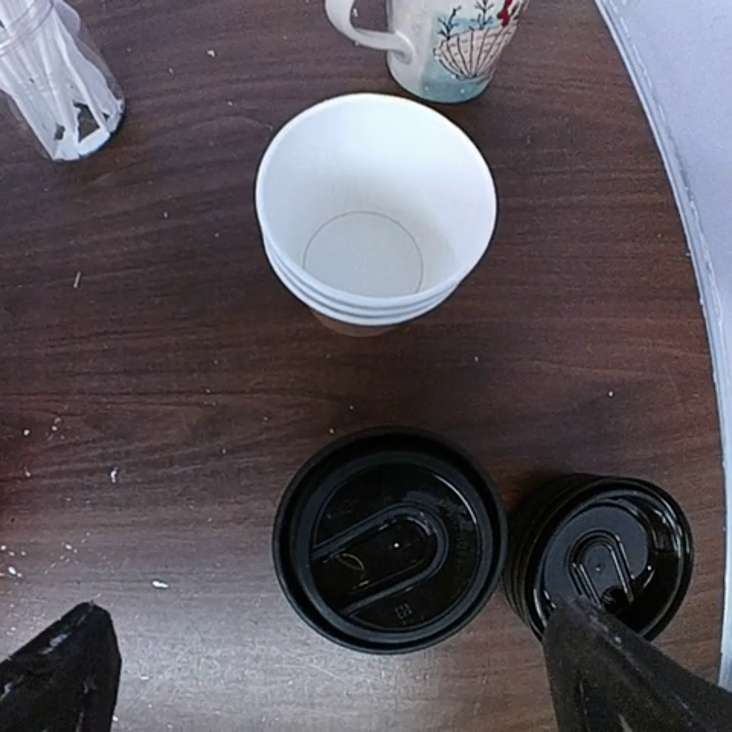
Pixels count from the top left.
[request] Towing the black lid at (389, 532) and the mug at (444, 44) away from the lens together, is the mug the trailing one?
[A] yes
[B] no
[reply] B
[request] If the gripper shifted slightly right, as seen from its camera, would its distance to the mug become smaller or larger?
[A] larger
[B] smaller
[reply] B
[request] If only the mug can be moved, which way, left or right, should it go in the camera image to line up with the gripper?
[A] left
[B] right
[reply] A
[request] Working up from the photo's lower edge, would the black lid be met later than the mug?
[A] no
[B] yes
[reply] A
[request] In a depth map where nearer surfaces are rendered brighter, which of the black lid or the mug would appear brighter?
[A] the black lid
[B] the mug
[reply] A
